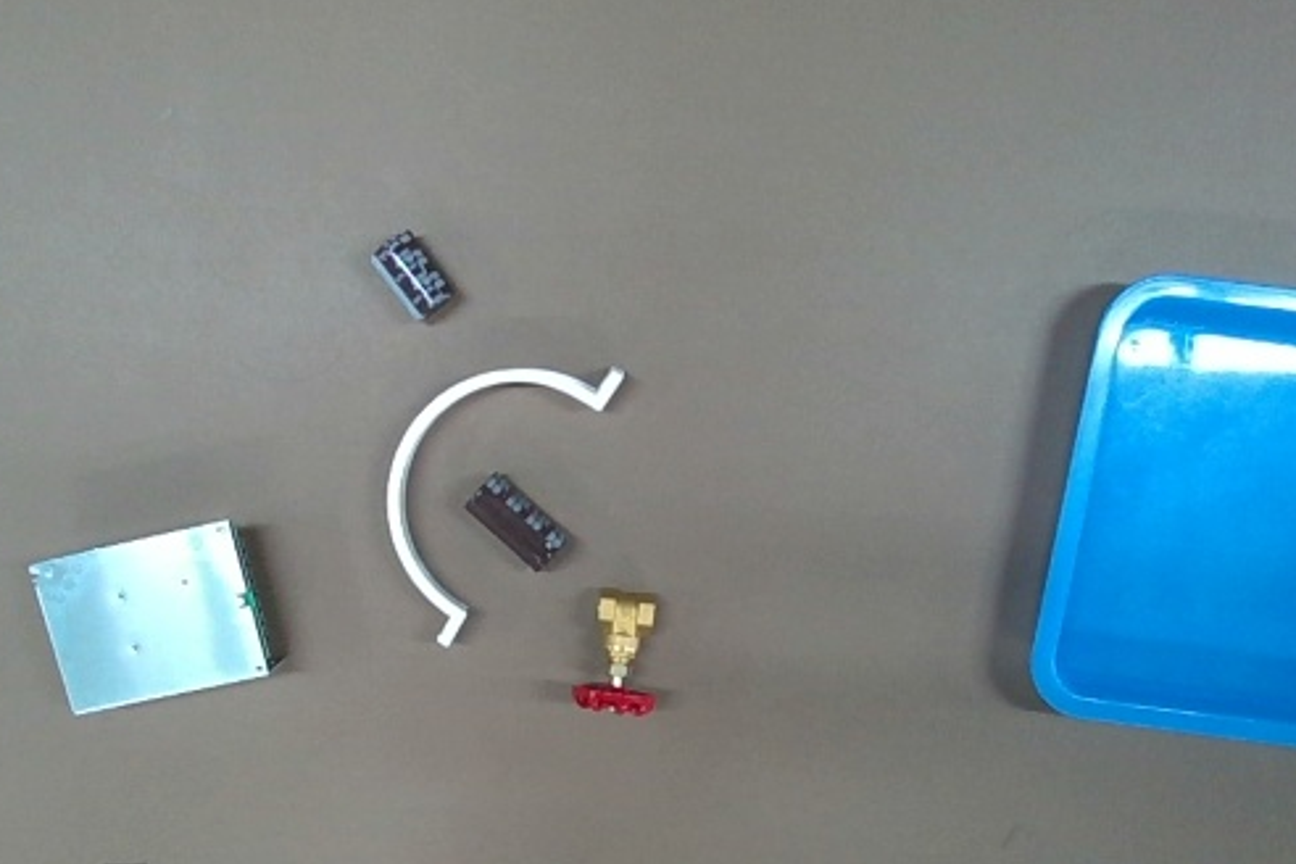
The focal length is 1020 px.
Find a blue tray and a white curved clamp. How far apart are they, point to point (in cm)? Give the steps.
Blue tray: at (1197, 607), depth: about 62.9 cm
White curved clamp: at (580, 391), depth: about 60.6 cm
Difference in the image plane: about 40.6 cm
Depth difference = 62.9 - 60.6 = 2.3 cm
Straight-line distance = sqrt(difference in the image plane^2 + depth difference^2) = sqrt(40.6^2 + 2.3^2) = 40.7 cm
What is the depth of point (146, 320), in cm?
63.2
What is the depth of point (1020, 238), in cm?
60.4
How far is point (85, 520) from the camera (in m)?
0.653
